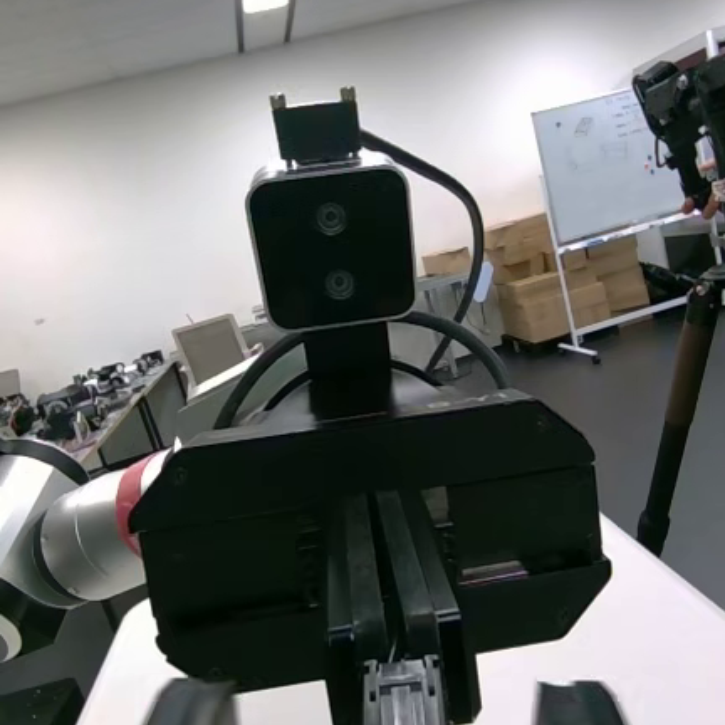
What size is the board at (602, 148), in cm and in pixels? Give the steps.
True span ≈ 82.8 cm
Endpoints: (590, 100), (622, 227)
Apparent span = √((622 - 590)² + (227 - 100)²) = 131 px
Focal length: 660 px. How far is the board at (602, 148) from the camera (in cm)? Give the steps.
Distance from the camera = focal length · true span / apparent span = 660 · 82.8 / 131 = 417.2 cm
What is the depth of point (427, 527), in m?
0.14
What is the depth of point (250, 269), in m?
4.73
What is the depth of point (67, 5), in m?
3.42
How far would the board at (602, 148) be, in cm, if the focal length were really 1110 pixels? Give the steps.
Distance from the camera = focal length · true span / apparent span = 1110 · 82.8 / 131 = 701.6 cm
